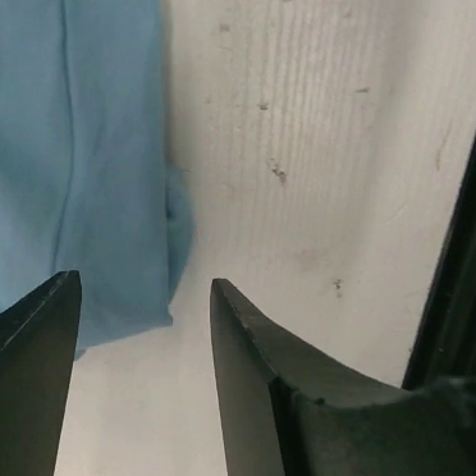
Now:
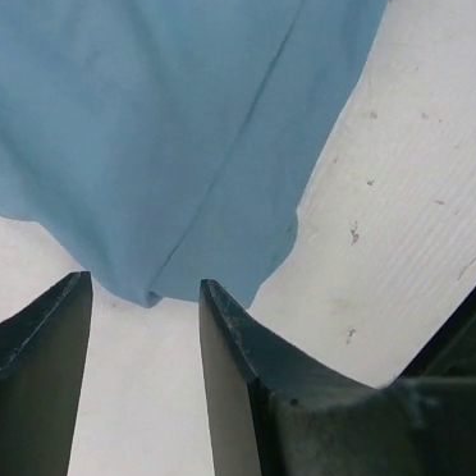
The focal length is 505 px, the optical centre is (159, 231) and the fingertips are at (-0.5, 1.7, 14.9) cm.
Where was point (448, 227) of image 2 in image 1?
[389, 113]
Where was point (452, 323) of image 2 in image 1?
[459, 222]
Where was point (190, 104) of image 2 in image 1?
[10, 121]
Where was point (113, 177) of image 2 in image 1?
out of view
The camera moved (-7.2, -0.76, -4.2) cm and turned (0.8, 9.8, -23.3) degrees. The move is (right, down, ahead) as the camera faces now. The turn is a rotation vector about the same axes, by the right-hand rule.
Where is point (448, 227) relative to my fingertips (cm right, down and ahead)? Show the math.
In image 1: (389, 113)
Lens distortion: small
Without the rotation = (389, 113) rotated by (-0.8, -9.8, 23.3) degrees = (317, 205)
Parallax in x = 317 - 448 = -131 px
Pixels from centre = 317 - 159 = 158 px
Depth = (focal length * move right - pixels from centre * move ahead) / parallax = (505 * (-7.2) - 158 * (-4.2)) / (-131) = (-3636 - (-663.6)) / (-131) = -2972.4 / (-131) = 22.7 cm
Right of the camera = (x - centre x) * depth / focal length = (448 - 159) * 22.7 / 505 = 13.0 cm
Down from the camera = (y - centre y) * depth / focal length = (227 - 231) * 22.7 / 505 = -0.2 cm
From the fingertips = (right, down, depth) - fingertips = (13.0, -0.2, 22.7) - (-0.5, 1.7, 14.9) = (13.5, -1.9, 7.8) cm
Would closing now pinch that exact spot? no
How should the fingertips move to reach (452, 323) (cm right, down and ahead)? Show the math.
In image 1: (459, 222)
Lens distortion: small
Without the rotation = (459, 222) rotated by (-0.8, -9.8, 23.3) degrees = (334, 323)
Parallax in x = 334 - 452 = -118 px
Pixels from centre = 334 - 159 = 175 px
Depth = (focal length * move right - pixels from centre * move ahead) / parallax = (505 * (-7.2) - 175 * (-4.2)) / (-118) = (-3636 - (-735)) / (-118) = -2901 / (-118) = 24.6 cm
Right of the camera = (x - centre x) * depth / focal length = (452 - 159) * 24.6 / 505 = 14.3 cm
Down from the camera = (y - centre y) * depth / focal length = (323 - 231) * 24.6 / 505 = 4.5 cm
From the fingertips = (right, down, depth) - fingertips = (14.3, 4.5, 24.6) - (-0.5, 1.7, 14.9) = (14.8, 2.8, 9.7) cm
Would closing now pinch that exact spot? no
